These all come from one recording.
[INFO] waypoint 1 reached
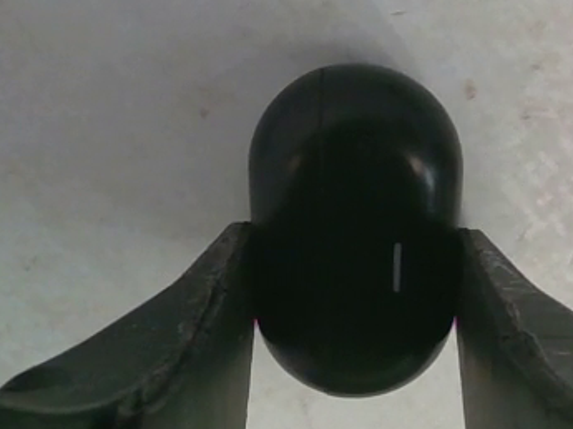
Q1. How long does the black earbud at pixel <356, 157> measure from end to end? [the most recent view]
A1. approximately 2.5 inches

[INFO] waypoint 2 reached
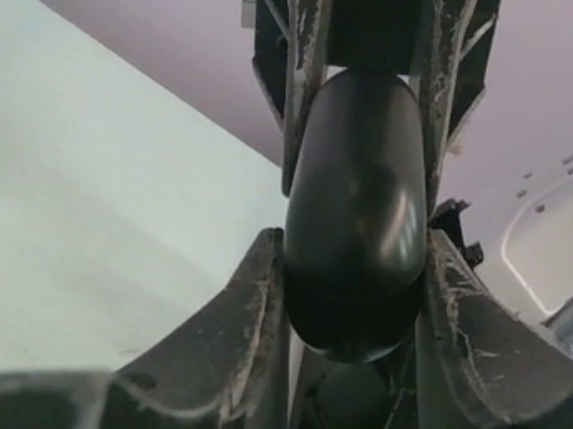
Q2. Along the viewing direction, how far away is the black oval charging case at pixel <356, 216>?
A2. approximately 4.5 inches

